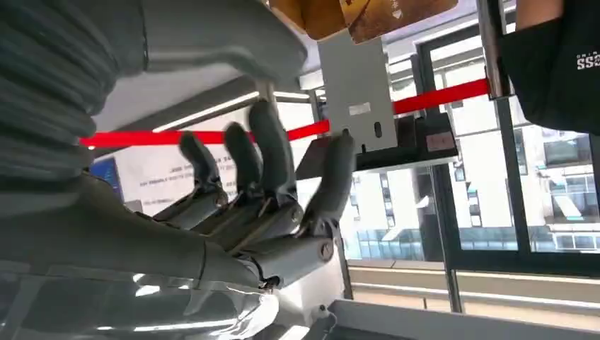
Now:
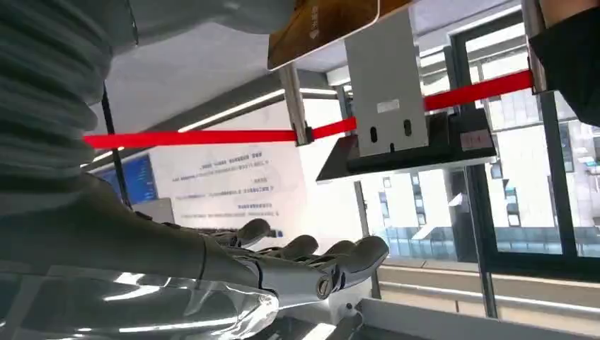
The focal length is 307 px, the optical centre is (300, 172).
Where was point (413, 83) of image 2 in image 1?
[383, 88]
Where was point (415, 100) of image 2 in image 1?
[385, 103]
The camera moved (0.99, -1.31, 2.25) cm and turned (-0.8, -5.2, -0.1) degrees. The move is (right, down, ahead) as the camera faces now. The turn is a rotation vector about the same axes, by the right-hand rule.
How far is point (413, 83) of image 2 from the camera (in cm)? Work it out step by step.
In image 1: (383, 88)
Lens distortion: small
Corrected for the turn = (383, 88) rotated by (0.8, 5.2, 0.1) degrees = (414, 81)
Disparity in y = 81 − 83 = -2 px, too small to triangulate
Depth by eye ≈ 86.8 cm
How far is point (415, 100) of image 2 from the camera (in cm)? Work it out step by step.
In image 1: (385, 103)
Lens distortion: small
Corrected for the turn = (385, 103) rotated by (0.8, 5.2, 0.1) degrees = (416, 97)
Disparity in y = 97 − 100 = -3 px, too small to triangulate
Depth by eye ≈ 86.8 cm
